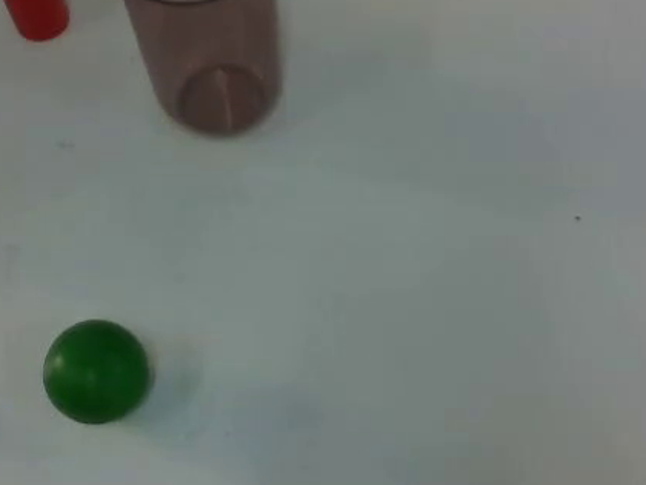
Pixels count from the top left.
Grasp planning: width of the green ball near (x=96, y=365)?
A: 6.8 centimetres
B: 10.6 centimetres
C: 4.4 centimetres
C
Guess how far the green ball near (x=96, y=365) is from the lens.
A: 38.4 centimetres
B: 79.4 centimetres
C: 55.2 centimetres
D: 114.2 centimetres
A
